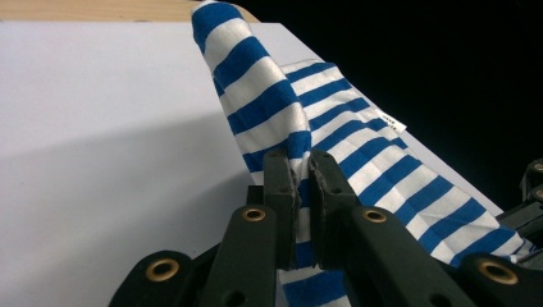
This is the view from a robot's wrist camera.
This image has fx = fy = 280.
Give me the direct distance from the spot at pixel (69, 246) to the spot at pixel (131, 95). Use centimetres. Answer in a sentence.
The straight-line distance between the spot at pixel (69, 246) and the spot at pixel (131, 95) is 13.5 cm.
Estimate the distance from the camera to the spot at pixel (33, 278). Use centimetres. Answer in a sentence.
The camera's distance to the spot at pixel (33, 278) comes out to 13.3 cm.
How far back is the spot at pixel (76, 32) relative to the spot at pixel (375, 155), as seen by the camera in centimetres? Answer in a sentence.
Subtracting the depth of the spot at pixel (375, 155) from that of the spot at pixel (76, 32) gives 9.7 cm.
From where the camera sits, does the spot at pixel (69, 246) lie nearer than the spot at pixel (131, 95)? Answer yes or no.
Yes
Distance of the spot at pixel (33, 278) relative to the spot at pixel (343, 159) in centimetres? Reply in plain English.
Straight-line distance, the spot at pixel (343, 159) to the spot at pixel (33, 278): 16.4 cm.
